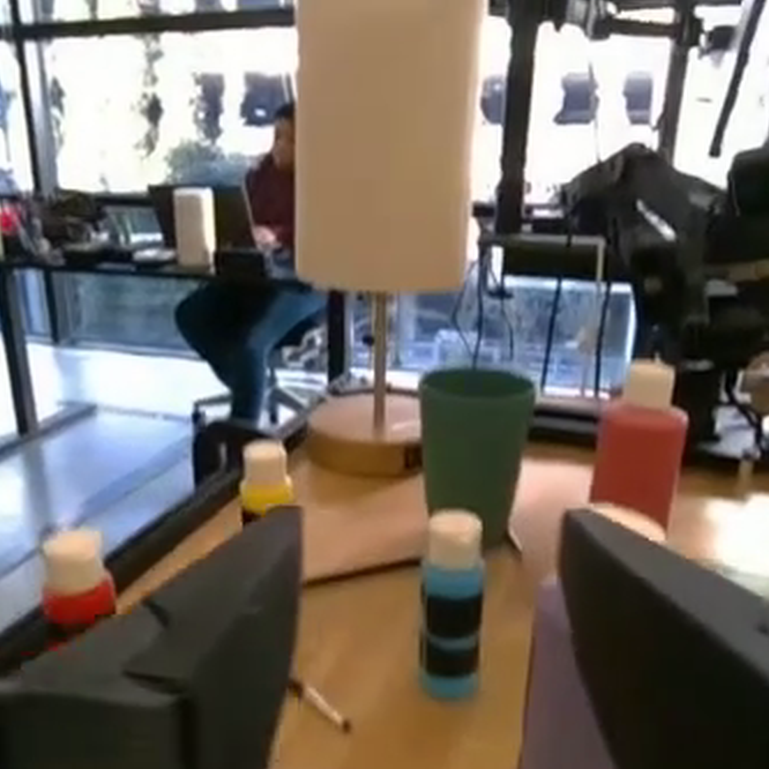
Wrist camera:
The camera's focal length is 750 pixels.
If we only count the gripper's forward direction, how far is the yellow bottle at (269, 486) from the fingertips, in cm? Approximately 33.3 centimetres.
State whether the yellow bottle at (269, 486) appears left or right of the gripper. Left.
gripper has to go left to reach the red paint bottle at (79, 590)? Yes.
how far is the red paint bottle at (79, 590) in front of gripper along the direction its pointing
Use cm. Approximately 21.3 centimetres.
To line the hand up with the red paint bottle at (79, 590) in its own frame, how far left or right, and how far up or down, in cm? Left 14.7 centimetres and down 15.0 centimetres.
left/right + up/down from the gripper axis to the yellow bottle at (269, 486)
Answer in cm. Left 6.9 centimetres and down 15.2 centimetres.
